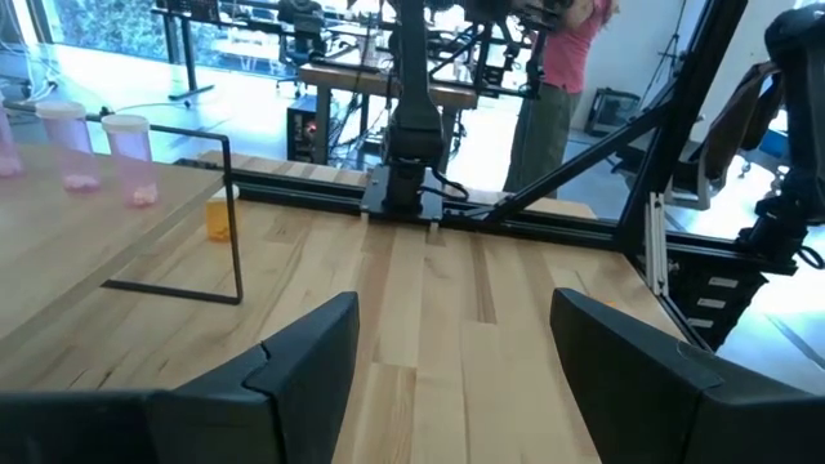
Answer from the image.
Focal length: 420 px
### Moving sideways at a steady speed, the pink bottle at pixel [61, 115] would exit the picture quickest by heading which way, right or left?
Left

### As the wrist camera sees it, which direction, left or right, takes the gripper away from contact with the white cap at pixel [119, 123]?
Right

